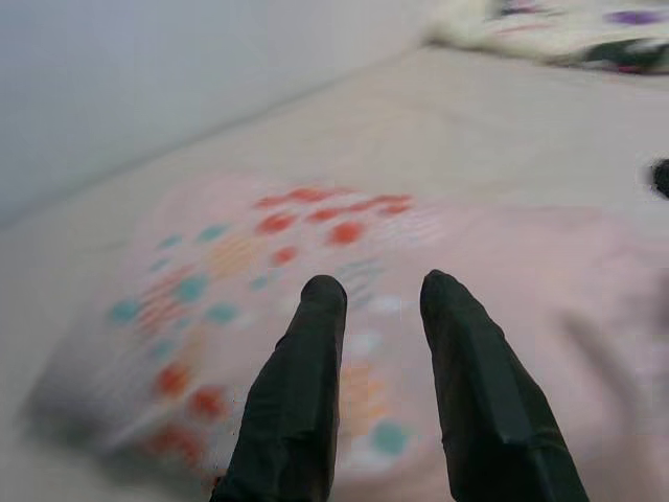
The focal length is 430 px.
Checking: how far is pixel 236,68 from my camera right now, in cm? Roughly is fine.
90 cm.
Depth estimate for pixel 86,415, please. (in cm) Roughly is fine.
40 cm.
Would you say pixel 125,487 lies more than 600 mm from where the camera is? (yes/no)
No.
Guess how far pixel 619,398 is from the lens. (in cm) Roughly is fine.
28 cm.
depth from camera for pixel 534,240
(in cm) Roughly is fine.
38 cm.
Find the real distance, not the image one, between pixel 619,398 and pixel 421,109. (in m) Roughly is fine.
0.75 m.
